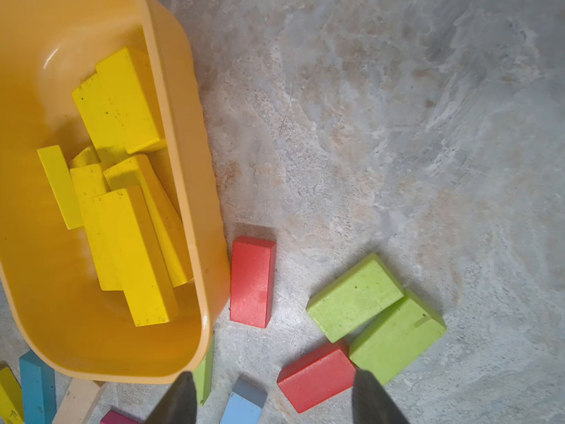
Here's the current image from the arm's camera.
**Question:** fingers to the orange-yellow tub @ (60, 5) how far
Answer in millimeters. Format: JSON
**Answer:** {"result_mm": 253}

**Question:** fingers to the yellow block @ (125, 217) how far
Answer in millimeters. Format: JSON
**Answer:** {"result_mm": 155}

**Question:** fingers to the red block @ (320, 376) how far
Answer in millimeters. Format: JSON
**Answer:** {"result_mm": 153}

